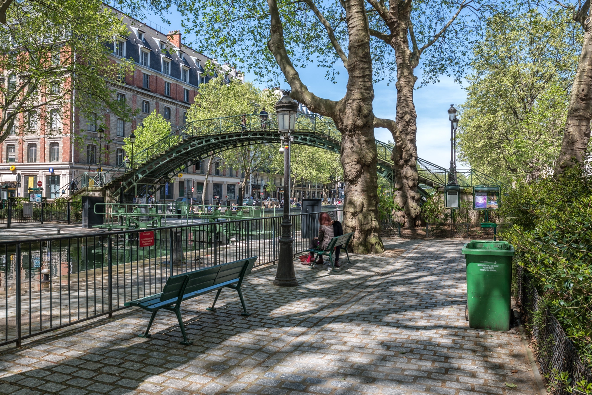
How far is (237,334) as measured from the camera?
18.2 feet

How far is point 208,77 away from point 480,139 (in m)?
40.8

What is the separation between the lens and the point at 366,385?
13.3 feet

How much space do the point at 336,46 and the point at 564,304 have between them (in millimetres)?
13780

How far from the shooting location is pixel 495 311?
19.1ft

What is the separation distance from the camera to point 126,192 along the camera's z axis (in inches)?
1322

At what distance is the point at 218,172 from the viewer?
67.5 m

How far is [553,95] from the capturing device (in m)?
24.7

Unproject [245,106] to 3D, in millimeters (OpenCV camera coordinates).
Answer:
(-5300, -9516, 44859)

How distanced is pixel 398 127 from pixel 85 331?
53.1 feet

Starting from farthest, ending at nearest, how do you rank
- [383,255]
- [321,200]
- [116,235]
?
1. [321,200]
2. [383,255]
3. [116,235]

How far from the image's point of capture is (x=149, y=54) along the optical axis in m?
53.9

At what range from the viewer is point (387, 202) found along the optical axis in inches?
756

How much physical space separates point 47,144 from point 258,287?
4437 cm

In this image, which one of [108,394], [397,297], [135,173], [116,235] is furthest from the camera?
[135,173]

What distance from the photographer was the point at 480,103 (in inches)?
1324

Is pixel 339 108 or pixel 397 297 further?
pixel 339 108

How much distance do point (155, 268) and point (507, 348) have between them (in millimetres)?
5465

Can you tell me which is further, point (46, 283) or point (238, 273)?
point (46, 283)

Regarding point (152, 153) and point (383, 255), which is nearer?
point (383, 255)

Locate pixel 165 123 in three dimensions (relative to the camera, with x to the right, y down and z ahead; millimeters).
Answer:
(-14618, -8311, 47443)

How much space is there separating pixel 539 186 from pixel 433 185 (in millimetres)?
13576

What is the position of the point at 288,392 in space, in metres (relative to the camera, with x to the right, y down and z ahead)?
(-0.07, 1.76, 3.90)
